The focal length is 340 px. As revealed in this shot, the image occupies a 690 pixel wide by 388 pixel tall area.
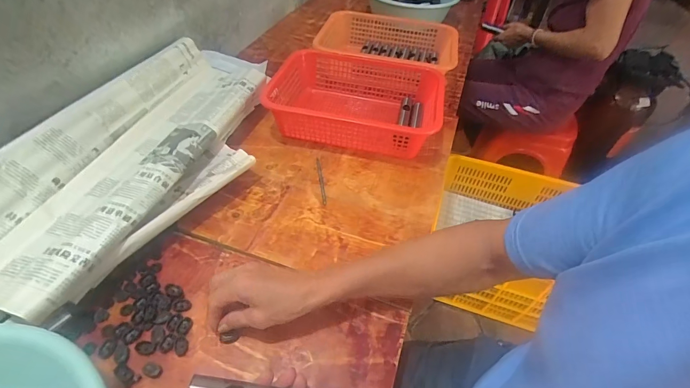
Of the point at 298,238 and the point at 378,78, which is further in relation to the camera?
the point at 378,78

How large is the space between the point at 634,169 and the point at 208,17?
786 mm

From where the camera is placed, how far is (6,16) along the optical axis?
43.9 centimetres

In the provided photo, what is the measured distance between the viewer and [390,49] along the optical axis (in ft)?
2.876

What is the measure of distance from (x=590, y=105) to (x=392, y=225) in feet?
3.212

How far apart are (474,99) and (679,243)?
0.912 metres

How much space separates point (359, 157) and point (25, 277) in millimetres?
506

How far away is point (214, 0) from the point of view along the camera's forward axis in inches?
28.80

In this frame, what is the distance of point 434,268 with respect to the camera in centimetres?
41.6

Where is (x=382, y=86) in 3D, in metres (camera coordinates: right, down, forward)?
(0.084, -0.242, 0.771)

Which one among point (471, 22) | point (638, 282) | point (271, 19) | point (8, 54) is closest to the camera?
point (638, 282)

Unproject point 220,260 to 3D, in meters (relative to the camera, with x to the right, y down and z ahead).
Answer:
(-0.180, 0.096, 0.495)

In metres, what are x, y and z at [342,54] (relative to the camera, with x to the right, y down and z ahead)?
(-0.005, -0.304, 0.743)

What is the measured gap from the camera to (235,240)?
0.519 m

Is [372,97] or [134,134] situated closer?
[134,134]

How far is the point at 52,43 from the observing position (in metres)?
0.491

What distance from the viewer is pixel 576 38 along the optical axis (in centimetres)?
84.8

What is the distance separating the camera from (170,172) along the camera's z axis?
0.504 meters

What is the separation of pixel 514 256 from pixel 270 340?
304mm

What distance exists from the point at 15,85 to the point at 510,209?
1287 millimetres

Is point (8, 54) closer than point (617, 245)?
No

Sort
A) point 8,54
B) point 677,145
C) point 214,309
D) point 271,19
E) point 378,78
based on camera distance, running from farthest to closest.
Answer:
point 271,19
point 378,78
point 8,54
point 214,309
point 677,145

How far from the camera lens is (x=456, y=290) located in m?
0.426
